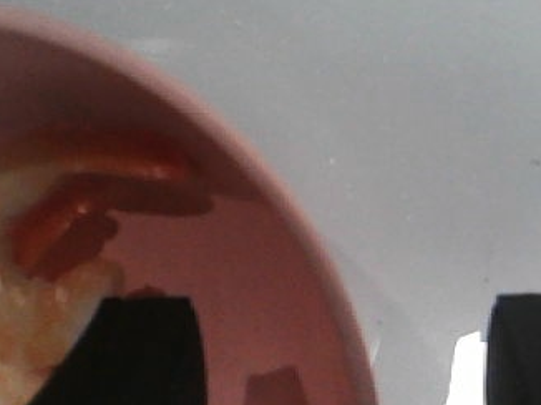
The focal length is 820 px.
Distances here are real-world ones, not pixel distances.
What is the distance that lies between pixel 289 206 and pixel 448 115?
0.040 meters

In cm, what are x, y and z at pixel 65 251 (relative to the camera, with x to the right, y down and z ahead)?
(-3.9, 0.9, 16.3)

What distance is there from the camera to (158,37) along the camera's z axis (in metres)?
0.175

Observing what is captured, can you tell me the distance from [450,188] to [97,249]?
73 mm

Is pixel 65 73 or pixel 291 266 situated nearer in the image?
pixel 65 73

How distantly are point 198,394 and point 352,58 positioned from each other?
8.1 cm

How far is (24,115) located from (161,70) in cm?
3.3

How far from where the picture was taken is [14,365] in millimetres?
170

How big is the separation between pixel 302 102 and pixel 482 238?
0.048 metres

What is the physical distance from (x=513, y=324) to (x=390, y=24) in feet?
0.269

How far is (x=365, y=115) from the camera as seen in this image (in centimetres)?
17.2

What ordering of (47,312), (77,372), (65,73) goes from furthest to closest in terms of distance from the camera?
(47,312), (65,73), (77,372)

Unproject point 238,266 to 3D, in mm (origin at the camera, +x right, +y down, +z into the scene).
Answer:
(-6, 12, 163)

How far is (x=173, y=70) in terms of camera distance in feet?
0.576

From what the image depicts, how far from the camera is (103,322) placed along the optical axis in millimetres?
120

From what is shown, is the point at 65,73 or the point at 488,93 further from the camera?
the point at 488,93

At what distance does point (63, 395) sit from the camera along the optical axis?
0.106 metres

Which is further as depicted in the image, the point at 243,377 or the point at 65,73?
the point at 243,377

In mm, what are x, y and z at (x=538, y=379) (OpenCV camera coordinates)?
(31, 20, 95)

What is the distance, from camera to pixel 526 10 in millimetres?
165

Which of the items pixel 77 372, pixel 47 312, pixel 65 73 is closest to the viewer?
pixel 77 372

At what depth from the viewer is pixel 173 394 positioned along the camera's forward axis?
0.107 metres

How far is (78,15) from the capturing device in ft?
0.579
